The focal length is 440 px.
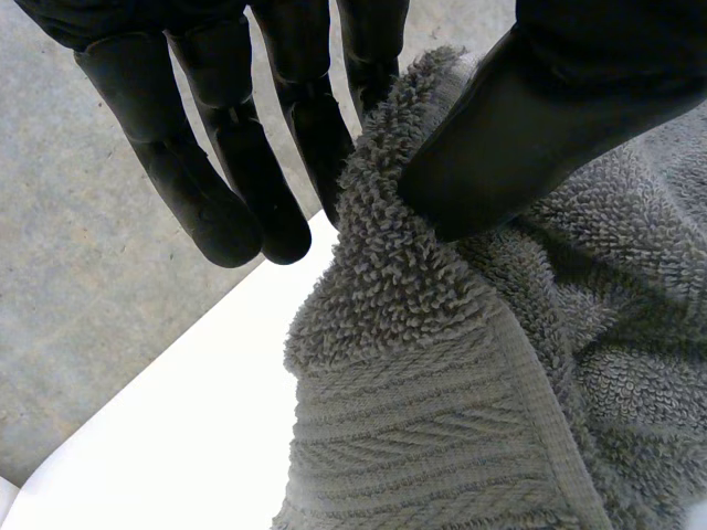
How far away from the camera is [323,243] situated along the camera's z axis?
1.928 feet

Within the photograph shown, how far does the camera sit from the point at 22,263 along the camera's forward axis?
0.576 metres

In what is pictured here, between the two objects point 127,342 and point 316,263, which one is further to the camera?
point 127,342

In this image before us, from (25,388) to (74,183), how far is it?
0.289m

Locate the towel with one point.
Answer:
(442, 364)

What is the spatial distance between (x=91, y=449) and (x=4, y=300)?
23.6 cm

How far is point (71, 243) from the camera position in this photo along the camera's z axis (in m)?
0.598

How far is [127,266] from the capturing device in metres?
0.631

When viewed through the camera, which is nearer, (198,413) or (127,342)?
(198,413)

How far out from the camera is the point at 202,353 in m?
0.533

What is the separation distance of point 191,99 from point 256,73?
113 millimetres

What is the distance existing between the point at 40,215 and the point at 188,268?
0.664ft

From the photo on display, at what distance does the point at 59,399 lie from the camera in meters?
0.608

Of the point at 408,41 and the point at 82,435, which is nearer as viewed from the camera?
the point at 82,435

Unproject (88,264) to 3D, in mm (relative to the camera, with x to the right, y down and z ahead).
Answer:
(-376, -6, 609)

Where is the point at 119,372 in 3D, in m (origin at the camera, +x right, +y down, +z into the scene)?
(-0.347, 0.154, 0.638)

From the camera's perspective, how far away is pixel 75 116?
23.10 inches

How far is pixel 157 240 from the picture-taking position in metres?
0.644
